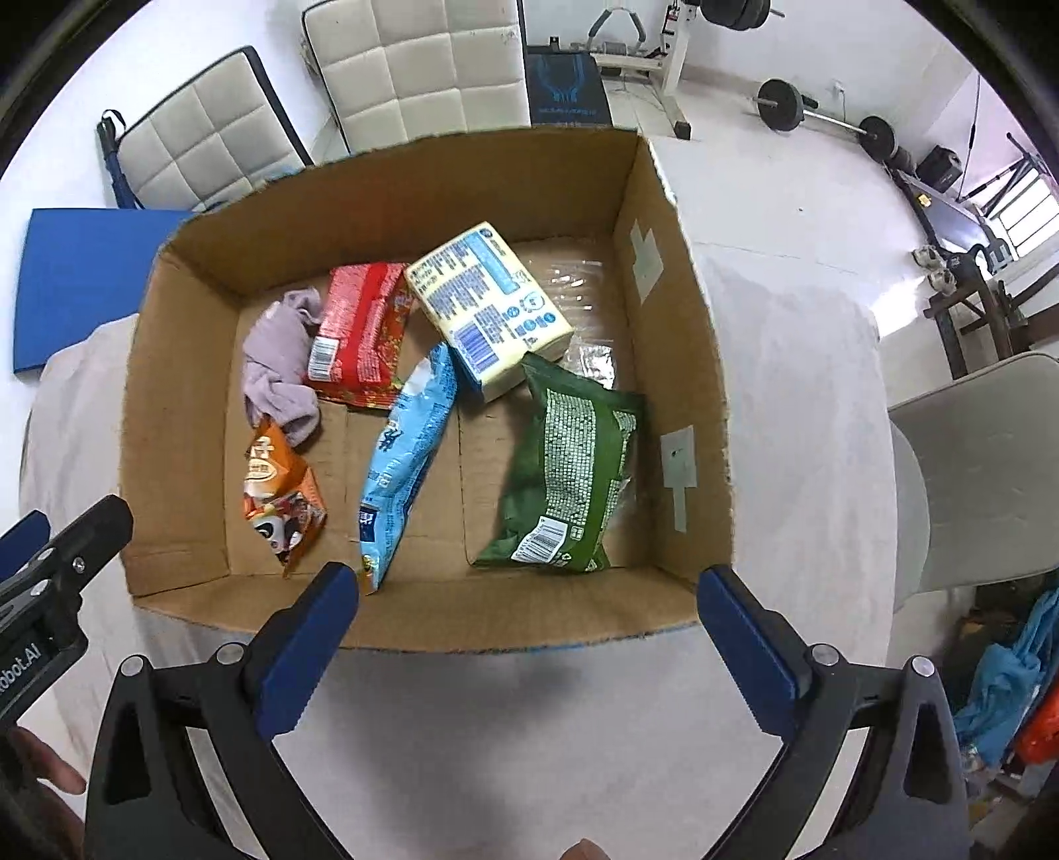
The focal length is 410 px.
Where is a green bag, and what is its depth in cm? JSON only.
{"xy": [568, 475], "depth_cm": 18.9}
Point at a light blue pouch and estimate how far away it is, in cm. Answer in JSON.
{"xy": [402, 455], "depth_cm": 20.4}
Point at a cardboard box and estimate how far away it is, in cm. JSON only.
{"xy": [560, 192], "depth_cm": 20.6}
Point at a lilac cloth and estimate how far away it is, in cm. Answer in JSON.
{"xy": [277, 344], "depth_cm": 21.2}
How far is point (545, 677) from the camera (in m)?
0.236
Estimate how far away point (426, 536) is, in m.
0.224
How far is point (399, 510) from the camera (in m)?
0.213
